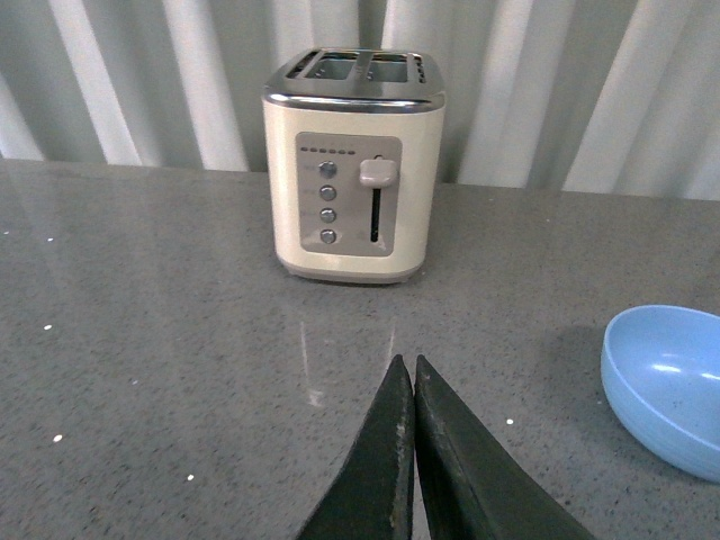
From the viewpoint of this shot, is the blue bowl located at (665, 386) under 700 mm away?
yes
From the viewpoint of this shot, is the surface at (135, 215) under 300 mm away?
no
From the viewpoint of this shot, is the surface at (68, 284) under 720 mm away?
yes
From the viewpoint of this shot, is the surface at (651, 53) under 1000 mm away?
yes
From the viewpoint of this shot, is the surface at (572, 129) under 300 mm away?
no
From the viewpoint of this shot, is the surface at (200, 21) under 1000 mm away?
yes
